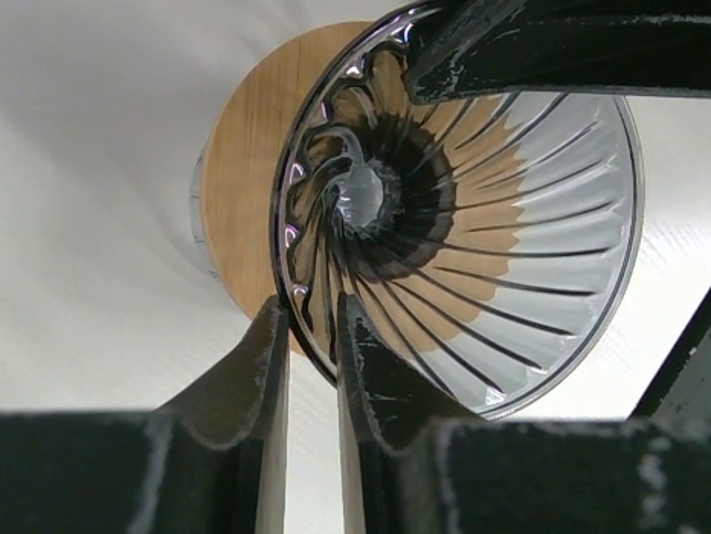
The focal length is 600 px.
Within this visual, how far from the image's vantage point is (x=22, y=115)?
0.823 feet

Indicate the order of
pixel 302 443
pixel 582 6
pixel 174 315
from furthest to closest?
pixel 302 443 → pixel 174 315 → pixel 582 6

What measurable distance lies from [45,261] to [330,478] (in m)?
0.180

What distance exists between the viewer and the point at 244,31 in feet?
0.944

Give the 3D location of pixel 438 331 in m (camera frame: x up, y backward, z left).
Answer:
(-0.020, -0.191, -0.026)

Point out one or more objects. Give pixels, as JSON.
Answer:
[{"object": "clear ribbed glass cone", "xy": [502, 217]}]

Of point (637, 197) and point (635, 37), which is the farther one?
point (637, 197)

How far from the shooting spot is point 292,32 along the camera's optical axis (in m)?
0.297

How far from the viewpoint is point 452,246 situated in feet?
0.658

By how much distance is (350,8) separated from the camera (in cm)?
30.9

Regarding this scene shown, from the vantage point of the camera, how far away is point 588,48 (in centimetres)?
14.6

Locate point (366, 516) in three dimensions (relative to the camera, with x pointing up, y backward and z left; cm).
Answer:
(-2.5, -6.2, -0.1)

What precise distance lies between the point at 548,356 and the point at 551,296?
0.020m

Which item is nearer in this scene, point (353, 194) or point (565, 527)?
point (565, 527)

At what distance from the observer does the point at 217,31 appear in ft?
0.926

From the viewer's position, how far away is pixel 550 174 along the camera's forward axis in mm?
189

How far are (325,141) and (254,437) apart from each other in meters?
0.114

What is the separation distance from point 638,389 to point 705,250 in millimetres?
110
